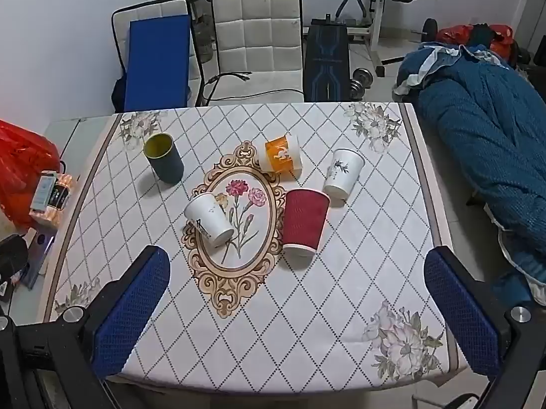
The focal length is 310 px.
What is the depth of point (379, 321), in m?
0.493
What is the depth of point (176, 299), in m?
0.519
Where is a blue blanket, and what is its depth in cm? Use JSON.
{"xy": [518, 165], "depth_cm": 109.8}
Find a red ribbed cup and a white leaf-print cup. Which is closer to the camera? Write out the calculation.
Red ribbed cup: at (304, 220), depth ~ 55.3 cm
White leaf-print cup: at (343, 173), depth ~ 62.9 cm
Compare the depths: 55.3 < 62.9
Answer: red ribbed cup
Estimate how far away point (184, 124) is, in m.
0.814
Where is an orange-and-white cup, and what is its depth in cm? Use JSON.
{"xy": [282, 153], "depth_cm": 65.6}
